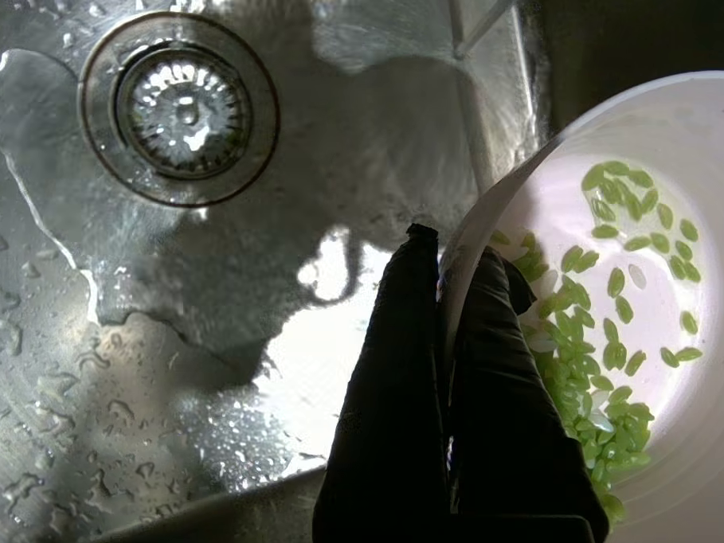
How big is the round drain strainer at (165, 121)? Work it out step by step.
True size ≈ 11.0 cm
Edges: (113, 174), (243, 44)
Size in the image = √((243 - 113)² + (174 - 44)²) = 184 px
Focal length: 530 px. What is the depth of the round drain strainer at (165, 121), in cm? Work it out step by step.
Distance from the camera = focal length × true size / size in the image = 530 × 11.0 / 184 = 31.7 cm
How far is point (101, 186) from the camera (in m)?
0.311
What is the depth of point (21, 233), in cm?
30.6
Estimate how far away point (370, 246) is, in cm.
35.5
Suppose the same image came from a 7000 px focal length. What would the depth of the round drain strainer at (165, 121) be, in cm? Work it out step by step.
Distance from the camera = focal length × true size / size in the image = 7000 × 11.0 / 184 = 418.5 cm
